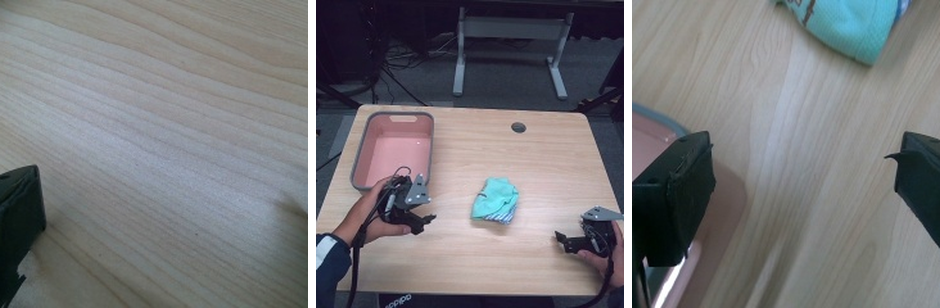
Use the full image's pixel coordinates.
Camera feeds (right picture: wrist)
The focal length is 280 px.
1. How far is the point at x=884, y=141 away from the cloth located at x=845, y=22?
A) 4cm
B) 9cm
B)
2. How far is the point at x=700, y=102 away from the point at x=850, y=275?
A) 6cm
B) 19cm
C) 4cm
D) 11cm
B)
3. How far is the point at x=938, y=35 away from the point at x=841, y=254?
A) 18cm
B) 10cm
A)
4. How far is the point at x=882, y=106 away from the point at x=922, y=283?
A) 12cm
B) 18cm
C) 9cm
A)
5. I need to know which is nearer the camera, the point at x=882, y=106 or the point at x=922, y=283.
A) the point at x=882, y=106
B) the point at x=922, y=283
B)
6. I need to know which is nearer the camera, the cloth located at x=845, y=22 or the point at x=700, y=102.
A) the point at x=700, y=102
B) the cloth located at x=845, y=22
B)
